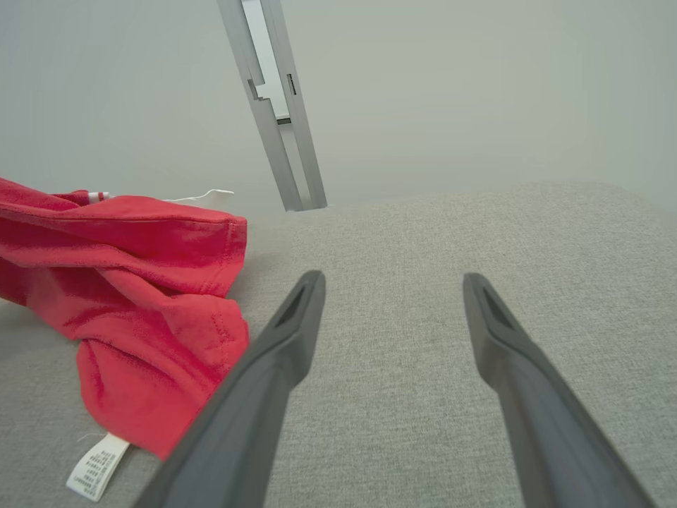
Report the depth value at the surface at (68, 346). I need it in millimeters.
297

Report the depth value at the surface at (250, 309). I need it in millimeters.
288

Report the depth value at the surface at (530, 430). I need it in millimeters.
59

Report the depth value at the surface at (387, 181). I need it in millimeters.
730

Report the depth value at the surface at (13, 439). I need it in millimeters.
231

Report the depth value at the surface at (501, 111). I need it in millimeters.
640

